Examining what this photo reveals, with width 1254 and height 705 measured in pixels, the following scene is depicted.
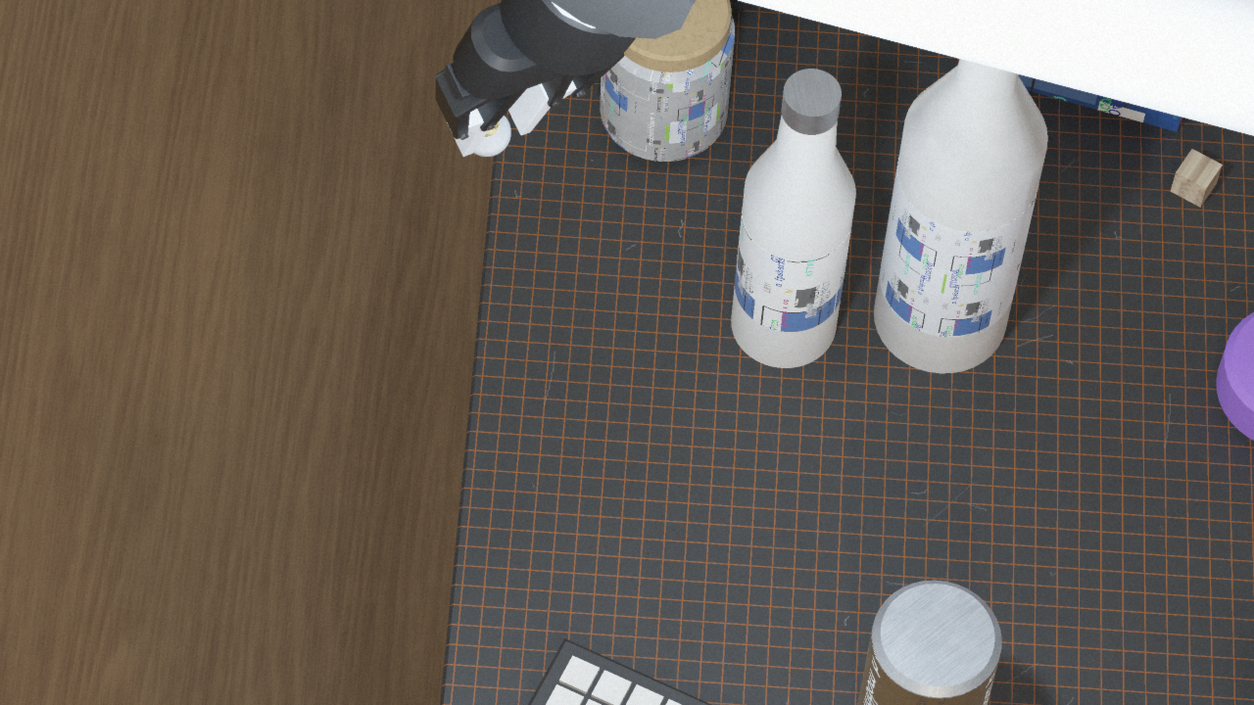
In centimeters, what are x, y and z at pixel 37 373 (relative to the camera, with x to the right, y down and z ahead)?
(-50.0, 1.8, 313.9)

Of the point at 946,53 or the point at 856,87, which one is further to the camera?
the point at 856,87

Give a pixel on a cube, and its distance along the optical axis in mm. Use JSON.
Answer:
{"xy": [1196, 177], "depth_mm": 2136}

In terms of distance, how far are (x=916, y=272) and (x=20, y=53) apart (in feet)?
4.886

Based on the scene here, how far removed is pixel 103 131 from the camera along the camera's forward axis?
128.55 inches

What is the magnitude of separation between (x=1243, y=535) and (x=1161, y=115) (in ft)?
0.892

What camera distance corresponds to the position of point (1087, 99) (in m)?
2.175

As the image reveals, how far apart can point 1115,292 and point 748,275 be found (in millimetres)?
233

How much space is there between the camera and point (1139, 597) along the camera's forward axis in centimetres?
201.9

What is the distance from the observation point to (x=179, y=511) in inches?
121.09

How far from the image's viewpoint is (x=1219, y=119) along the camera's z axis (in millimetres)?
1589

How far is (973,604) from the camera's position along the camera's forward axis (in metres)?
1.878

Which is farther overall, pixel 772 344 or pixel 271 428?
pixel 271 428

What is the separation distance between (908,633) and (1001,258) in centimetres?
23.7

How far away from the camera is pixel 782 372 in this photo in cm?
208.5

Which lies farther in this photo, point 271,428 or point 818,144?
point 271,428

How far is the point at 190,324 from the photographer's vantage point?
10.392ft

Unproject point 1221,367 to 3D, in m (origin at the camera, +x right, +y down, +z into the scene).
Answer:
(0.333, 0.009, 2.071)
